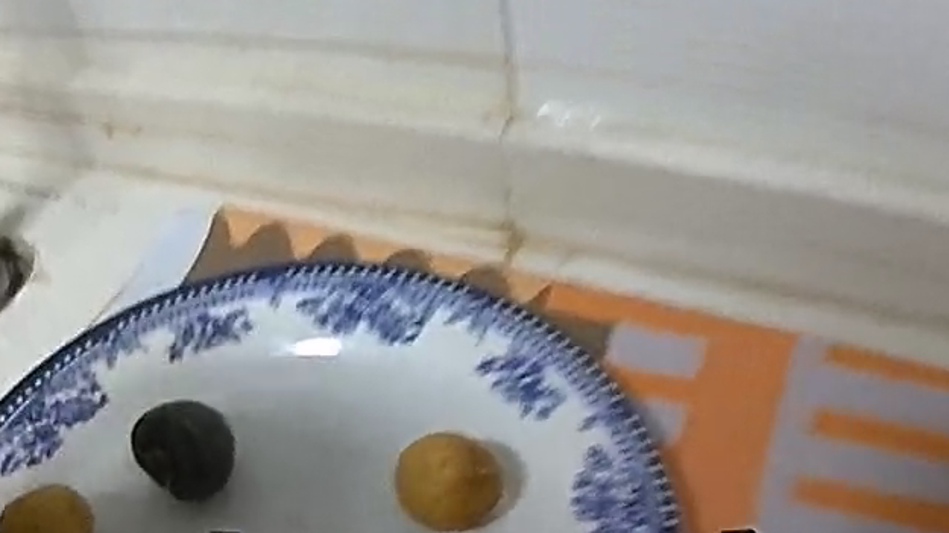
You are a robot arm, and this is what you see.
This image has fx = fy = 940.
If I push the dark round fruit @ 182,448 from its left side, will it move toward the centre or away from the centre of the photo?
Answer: Toward the centre.
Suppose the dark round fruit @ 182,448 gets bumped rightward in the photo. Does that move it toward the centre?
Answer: Yes.
